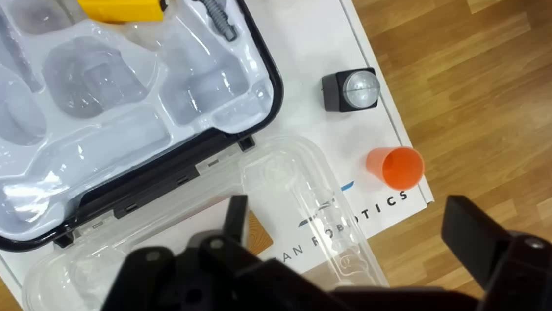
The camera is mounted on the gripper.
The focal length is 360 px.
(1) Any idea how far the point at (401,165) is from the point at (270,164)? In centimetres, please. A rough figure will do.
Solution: 12 centimetres.
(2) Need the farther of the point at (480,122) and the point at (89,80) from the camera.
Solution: The point at (480,122).
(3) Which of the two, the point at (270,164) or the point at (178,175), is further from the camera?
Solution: The point at (270,164).
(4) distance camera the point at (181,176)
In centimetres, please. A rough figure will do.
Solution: 30 centimetres.
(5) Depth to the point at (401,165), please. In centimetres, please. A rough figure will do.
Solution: 33 centimetres.
